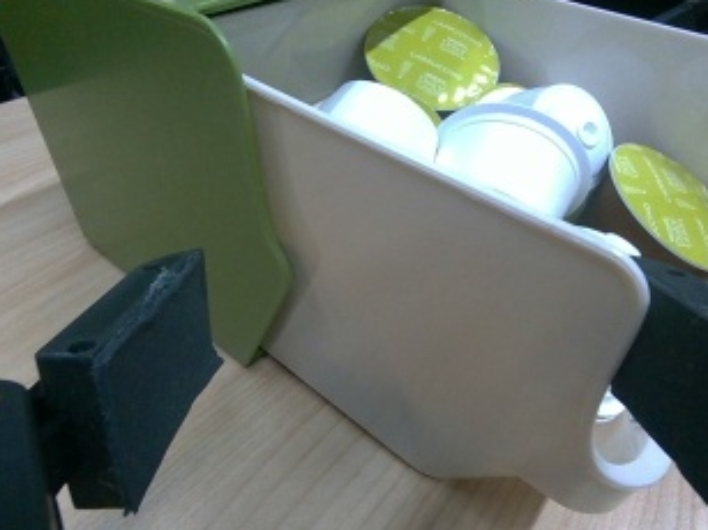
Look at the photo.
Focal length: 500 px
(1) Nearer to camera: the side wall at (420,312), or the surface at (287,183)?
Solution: side wall at (420,312)
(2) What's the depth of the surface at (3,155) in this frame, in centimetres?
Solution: 30.9
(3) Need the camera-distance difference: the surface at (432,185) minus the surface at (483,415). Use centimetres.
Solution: -2.7
